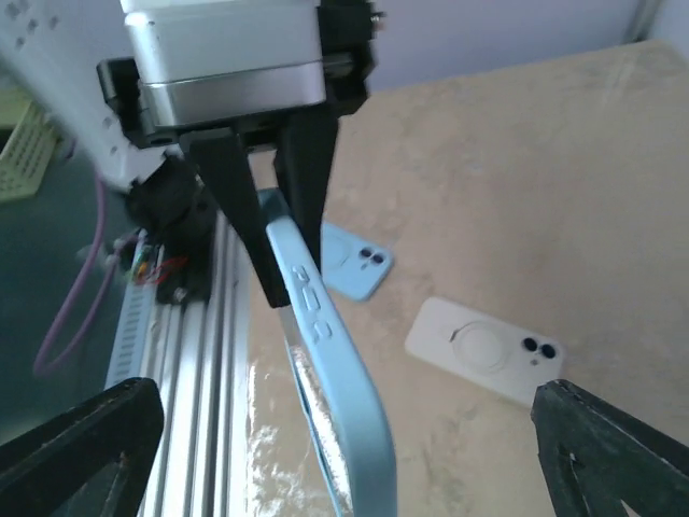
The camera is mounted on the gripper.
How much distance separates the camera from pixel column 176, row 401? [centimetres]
Roughly 46.7 centimetres.

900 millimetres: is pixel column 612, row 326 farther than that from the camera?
no

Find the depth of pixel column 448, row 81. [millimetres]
I'd estimate 714 millimetres.

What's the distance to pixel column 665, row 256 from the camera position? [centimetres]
Approximately 47.5 centimetres.

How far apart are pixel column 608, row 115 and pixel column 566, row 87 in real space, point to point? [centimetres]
Roughly 8.5 centimetres in a straight line.

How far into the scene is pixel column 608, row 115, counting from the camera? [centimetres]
61.4 centimetres or so.

